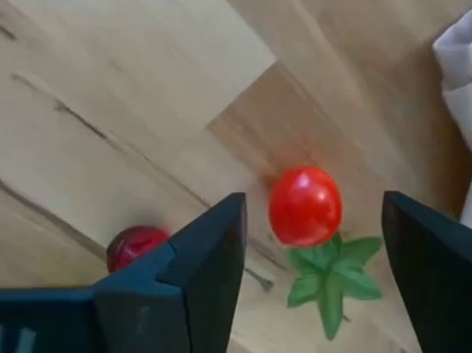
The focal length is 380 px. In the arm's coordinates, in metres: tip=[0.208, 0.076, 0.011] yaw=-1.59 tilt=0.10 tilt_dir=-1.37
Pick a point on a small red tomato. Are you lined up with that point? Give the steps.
Small red tomato: pixel (304, 199)
Going straight down, the gripper lands at: (311, 185)
Gap right in the image ≈ -0.002 m
Gap up in the image ≈ -0.004 m
Image right, in the arm's axes = (cos(yaw), sin(yaw)) = (cos(-1.59), sin(-1.59)) = (-0.019, -1.000)
Image up, in the arm's axes = (-sin(yaw), cos(yaw)) = (1.000, -0.019)
Move = gap right × image right + gap up × image up = -0.002 × (-0.019, -1.000) + (-0.004) × (1.000, -0.019) = (-0.004, 0.002) m
New position = tip + move = (0.208, 0.076) + (-0.004, 0.002) = (0.204, 0.078) m
Distance to move = √((-0.004)² + 0.002²) = 0.004 m
Lined up (within 0.02 m)? 0.004 < 0.02, so yes
